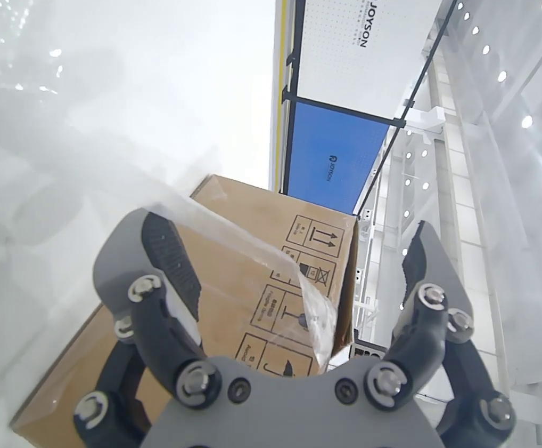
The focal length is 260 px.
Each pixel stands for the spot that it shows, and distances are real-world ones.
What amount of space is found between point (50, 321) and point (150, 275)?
0.122m

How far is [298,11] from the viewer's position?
180.9 cm

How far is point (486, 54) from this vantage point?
475.2 centimetres

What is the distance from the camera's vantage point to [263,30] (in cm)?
28.4

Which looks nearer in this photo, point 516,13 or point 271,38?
point 271,38

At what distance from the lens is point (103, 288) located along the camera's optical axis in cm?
8.4

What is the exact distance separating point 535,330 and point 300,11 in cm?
515.7

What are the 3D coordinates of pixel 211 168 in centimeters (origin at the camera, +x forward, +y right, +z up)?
(28.6, -6.6, 6.2)

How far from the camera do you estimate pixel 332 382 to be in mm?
61

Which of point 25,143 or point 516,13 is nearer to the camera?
point 25,143

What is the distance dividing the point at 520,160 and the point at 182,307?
5935 mm

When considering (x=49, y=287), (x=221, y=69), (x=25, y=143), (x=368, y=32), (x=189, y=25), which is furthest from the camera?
(x=368, y=32)

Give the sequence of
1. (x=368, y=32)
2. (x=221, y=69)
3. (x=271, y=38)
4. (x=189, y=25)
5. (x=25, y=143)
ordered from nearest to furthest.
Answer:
(x=25, y=143) < (x=189, y=25) < (x=221, y=69) < (x=271, y=38) < (x=368, y=32)

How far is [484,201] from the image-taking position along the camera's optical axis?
4580 mm

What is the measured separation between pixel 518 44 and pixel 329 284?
22.479 feet

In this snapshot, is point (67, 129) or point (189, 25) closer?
point (67, 129)

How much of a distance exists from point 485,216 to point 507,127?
5.728ft

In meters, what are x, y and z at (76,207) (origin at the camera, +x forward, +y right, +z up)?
(0.147, -0.109, 0.009)

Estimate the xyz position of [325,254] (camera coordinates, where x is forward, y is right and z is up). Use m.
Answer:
(0.223, 0.048, -0.027)

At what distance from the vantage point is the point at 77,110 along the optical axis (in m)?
0.129

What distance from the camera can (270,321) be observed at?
18.6 centimetres

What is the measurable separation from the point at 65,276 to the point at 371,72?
2.431 meters

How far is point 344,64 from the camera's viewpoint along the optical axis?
6.570ft
